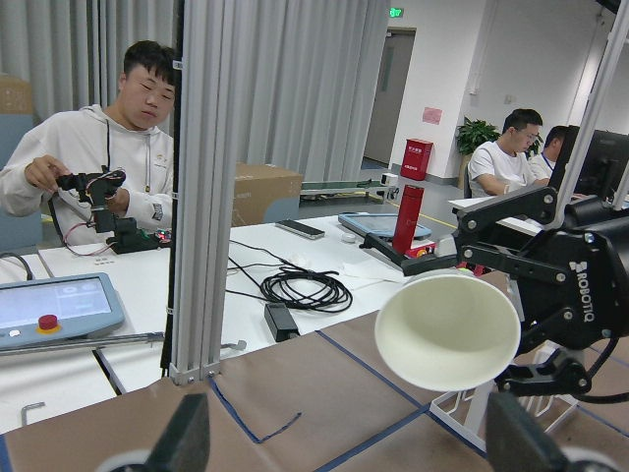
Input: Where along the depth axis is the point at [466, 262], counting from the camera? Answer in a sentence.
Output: The point at [466, 262] appears at a camera distance of 37.6 centimetres.
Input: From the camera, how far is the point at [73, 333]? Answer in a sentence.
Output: In camera coordinates, the point at [73, 333] has a depth of 77.6 centimetres.
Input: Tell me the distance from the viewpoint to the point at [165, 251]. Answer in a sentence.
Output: Seen from the camera, the point at [165, 251] lies at a depth of 123.4 centimetres.
